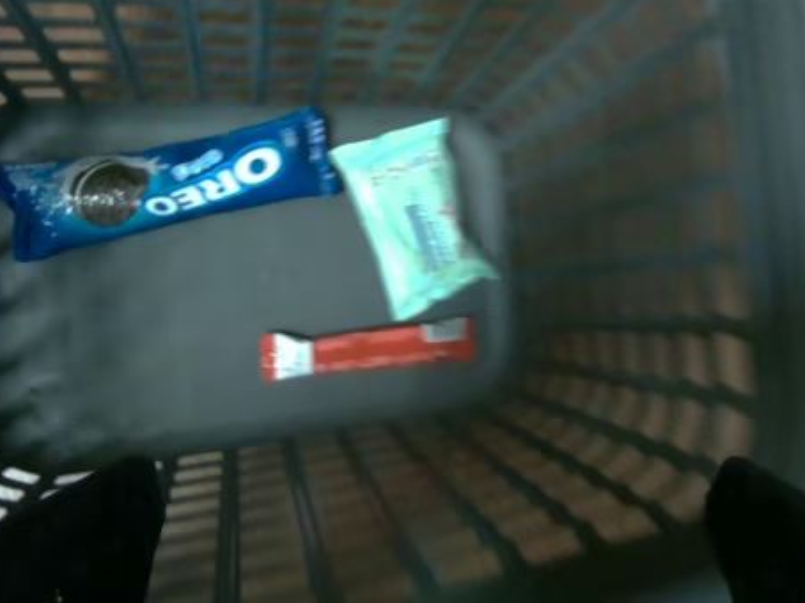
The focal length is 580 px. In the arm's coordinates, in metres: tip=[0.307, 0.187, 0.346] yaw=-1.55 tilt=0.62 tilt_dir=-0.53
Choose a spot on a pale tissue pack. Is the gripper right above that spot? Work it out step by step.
Pale tissue pack: pixel (398, 167)
Spot straight below the gripper: (269, 358)
Offset right in the image: about 0.084 m
Offset up in the image: about 0.135 m
Image right, in the arm's axes = (cos(yaw), sin(yaw)) = (cos(-1.55), sin(-1.55)) = (0.021, -1.000)
Image up, in the arm's axes = (-sin(yaw), cos(yaw)) = (1.000, 0.021)
Move = offset right * image right + offset up * image up = 0.084 * (0.021, -1.000) + 0.135 * (1.000, 0.021) = (0.137, -0.081) m
Goal = tip + move = (0.307, 0.187) + (0.137, -0.081) = (0.444, 0.106) m
Length of the move = sqrt(0.137^2 + (-0.081)^2) = 0.159 m
Lined up (within 0.02 m)? 0.159 >= 0.02, so no
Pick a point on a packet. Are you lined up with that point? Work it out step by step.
Packet: pixel (91, 201)
Spot straight below the gripper: (269, 358)
Offset right in the image: about -0.108 m
Offset up in the image: about 0.097 m
Image right, in the arm's axes = (cos(yaw), sin(yaw)) = (cos(-1.55), sin(-1.55)) = (0.021, -1.000)
Image up, in the arm's axes = (-sin(yaw), cos(yaw)) = (1.000, 0.021)
Move = offset right * image right + offset up * image up = -0.108 * (0.021, -1.000) + 0.097 * (1.000, 0.021) = (0.095, 0.110) m
Goal = tip + move = (0.307, 0.187) + (0.095, 0.110) = (0.402, 0.297) m
Length of the move = sqrt(0.095^2 + 0.110^2) = 0.145 m
Lined up (within 0.02 m)? 0.145 >= 0.02, so no
